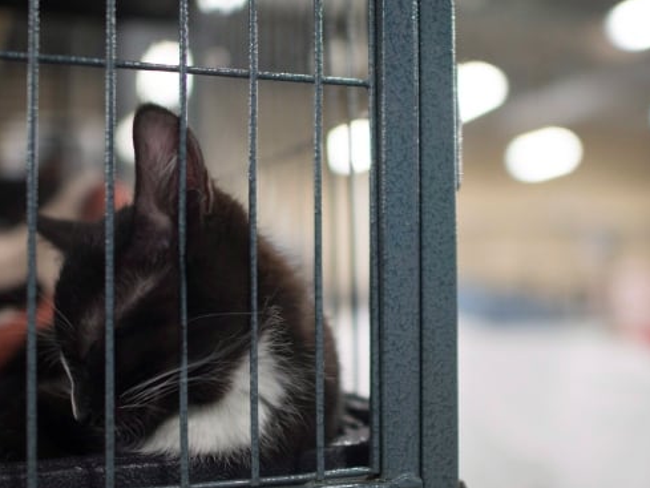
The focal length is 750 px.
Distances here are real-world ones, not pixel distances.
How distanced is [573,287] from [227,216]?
24.2ft

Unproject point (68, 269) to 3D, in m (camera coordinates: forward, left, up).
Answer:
(0.74, 0.25, -0.03)

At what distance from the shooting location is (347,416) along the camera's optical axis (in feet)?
2.69

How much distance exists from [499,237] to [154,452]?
26.0 feet

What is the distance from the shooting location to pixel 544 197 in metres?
9.06

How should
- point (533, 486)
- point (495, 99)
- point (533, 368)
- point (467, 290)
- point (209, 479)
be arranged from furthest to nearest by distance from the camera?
1. point (467, 290)
2. point (495, 99)
3. point (533, 368)
4. point (533, 486)
5. point (209, 479)

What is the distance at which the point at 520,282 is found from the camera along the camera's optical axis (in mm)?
7812

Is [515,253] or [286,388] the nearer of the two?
[286,388]

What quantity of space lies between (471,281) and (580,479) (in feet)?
16.2

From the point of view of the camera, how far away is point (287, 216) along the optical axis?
4.46 ft

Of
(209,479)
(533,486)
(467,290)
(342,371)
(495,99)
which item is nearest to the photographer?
(209,479)

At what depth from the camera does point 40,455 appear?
639 mm

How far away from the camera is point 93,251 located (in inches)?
28.7

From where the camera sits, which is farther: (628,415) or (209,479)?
(628,415)

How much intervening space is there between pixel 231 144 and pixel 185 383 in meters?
0.85

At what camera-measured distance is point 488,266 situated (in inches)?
315

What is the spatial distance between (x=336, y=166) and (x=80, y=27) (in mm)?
820

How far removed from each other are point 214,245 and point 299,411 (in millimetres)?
169

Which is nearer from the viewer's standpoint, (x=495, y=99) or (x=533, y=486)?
(x=533, y=486)

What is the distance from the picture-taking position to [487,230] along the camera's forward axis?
8.30 m

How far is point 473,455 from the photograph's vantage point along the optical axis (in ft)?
7.65

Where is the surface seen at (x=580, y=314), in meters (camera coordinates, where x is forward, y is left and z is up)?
(6.30, -2.08, -0.58)

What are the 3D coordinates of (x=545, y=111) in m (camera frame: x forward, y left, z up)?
(6.55, -1.86, 1.12)
